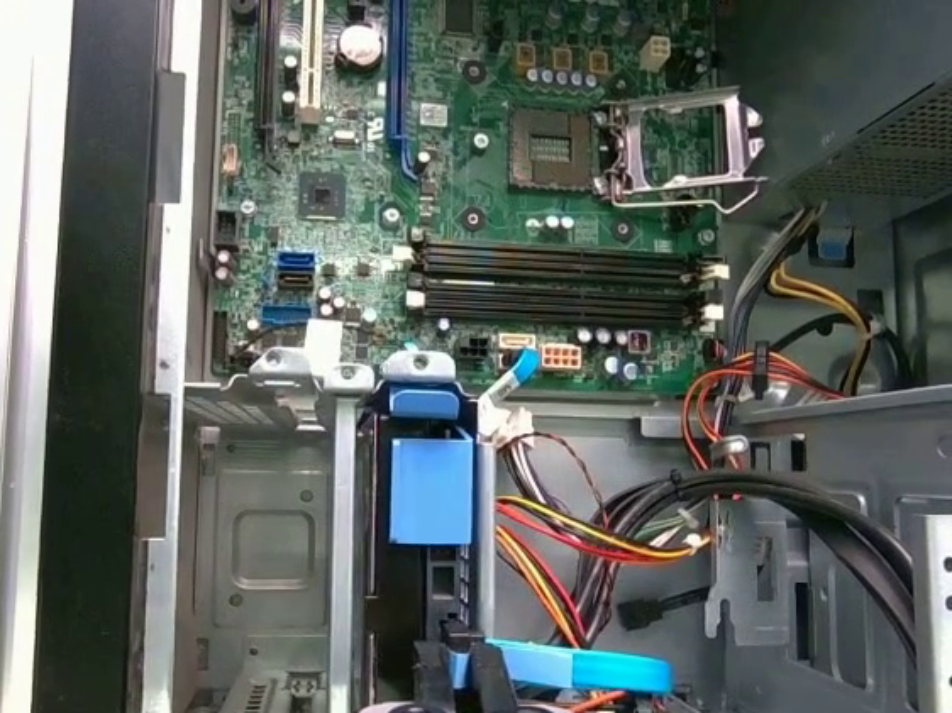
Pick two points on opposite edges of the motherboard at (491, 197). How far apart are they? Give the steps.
Physical size ~ 22.3 cm
Edges: (217, 197), (685, 197)
Size in the image = 685 - 217 = 468 px
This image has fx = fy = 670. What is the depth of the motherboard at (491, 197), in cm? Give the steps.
Depth = focal length * physical size / size in the image = 670 * 22.3 / 468 = 31.9 cm
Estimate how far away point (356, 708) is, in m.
0.164
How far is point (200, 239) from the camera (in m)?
0.279
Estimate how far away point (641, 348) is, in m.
0.318
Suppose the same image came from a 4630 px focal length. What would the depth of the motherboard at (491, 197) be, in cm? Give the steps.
Depth = focal length * physical size / size in the image = 4630 * 22.3 / 468 = 220.6 cm
